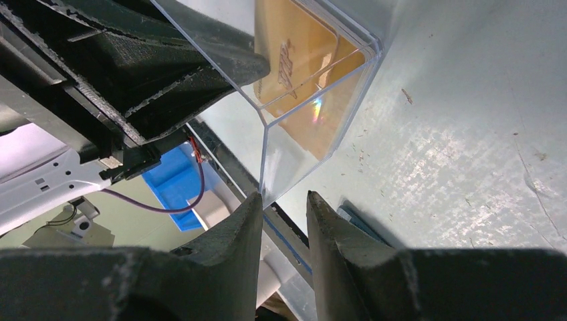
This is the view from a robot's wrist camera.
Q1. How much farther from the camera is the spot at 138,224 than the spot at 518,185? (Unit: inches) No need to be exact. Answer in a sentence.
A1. My estimate is 57 inches.

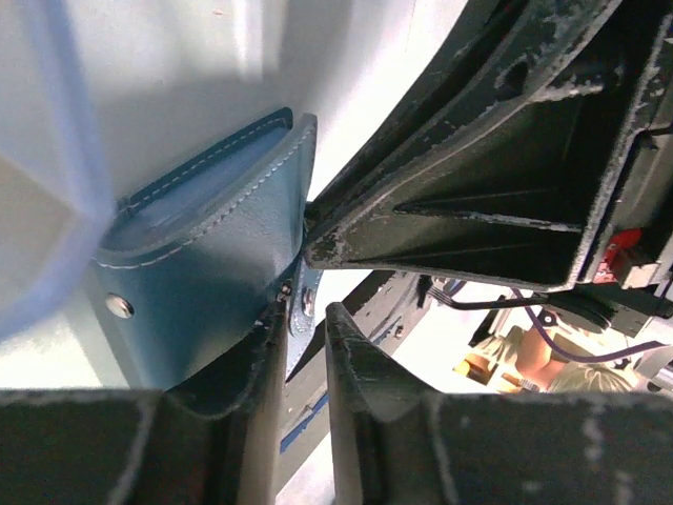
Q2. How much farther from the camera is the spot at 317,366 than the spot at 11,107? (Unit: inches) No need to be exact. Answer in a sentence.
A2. My estimate is 7 inches.

